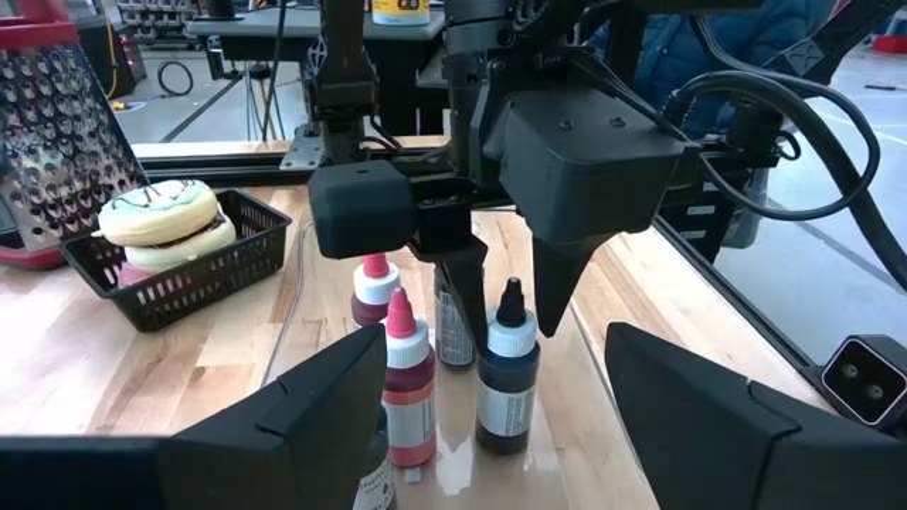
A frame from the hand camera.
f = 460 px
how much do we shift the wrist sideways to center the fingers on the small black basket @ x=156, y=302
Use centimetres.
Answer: Left by 24.7 centimetres.
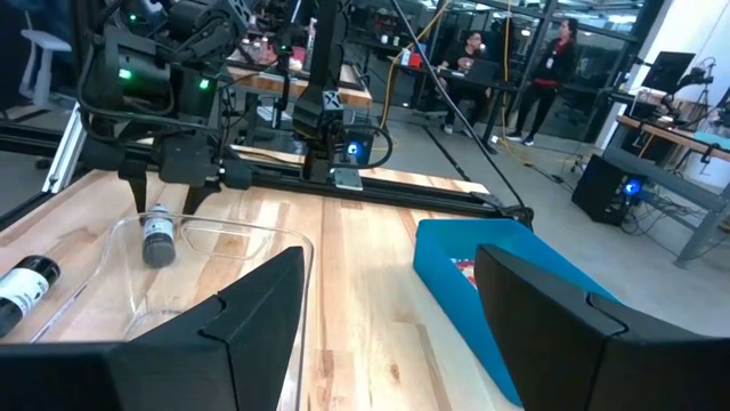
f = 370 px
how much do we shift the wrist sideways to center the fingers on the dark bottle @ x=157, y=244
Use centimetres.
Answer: Left by 24.3 centimetres.
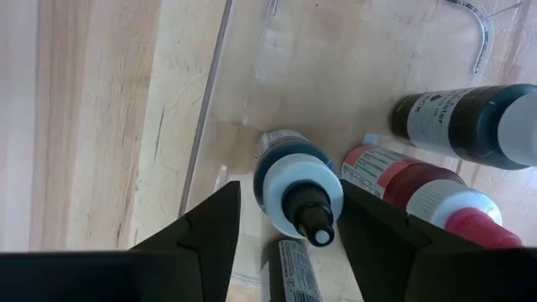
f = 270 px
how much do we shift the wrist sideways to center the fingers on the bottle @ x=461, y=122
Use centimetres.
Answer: Right by 7.5 centimetres.
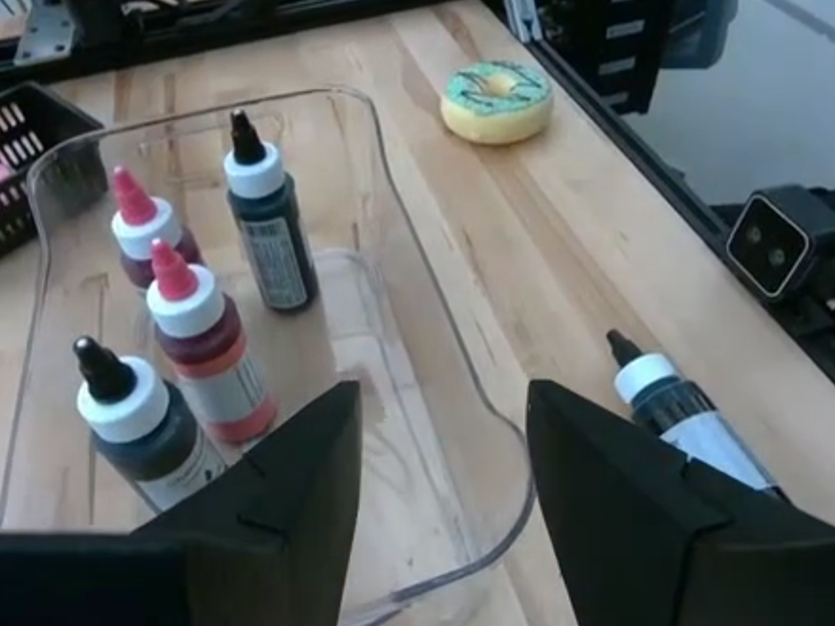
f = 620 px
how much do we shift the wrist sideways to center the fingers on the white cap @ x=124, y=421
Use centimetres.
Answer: Left by 10.2 centimetres.
